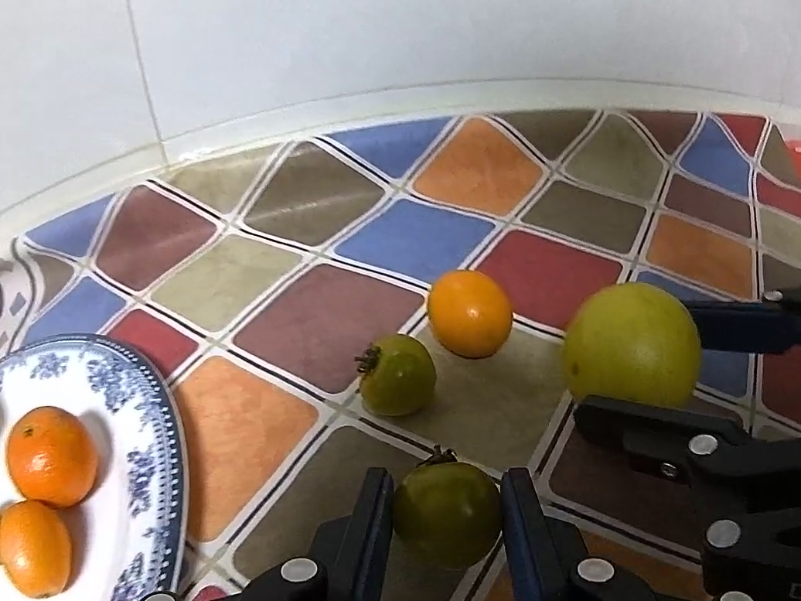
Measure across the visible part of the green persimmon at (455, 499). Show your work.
Actual size ≈ 2.6 cm
Endpoints: (420, 555), (476, 467)
Size in the image = sqrt((476 - 420)^2 + (555 - 467)^2) = 104 px
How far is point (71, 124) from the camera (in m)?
0.204
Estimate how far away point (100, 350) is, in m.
0.184
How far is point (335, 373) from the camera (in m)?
0.190
